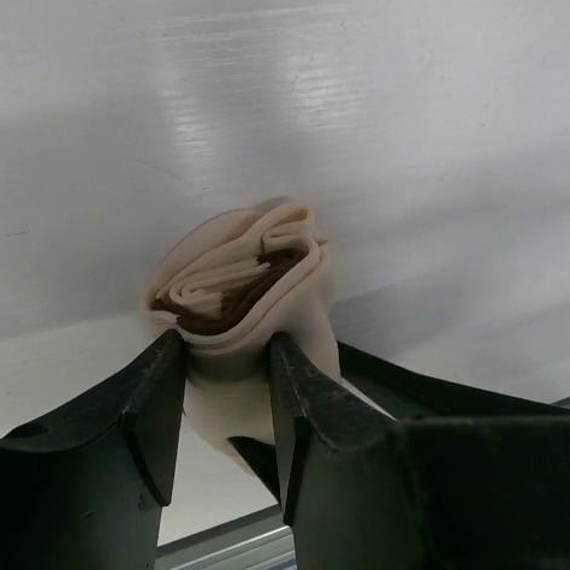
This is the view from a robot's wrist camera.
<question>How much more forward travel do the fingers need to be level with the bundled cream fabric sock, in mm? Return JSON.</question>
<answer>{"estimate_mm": 17}</answer>
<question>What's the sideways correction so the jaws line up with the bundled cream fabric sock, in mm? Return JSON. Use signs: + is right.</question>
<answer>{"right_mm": 7}</answer>
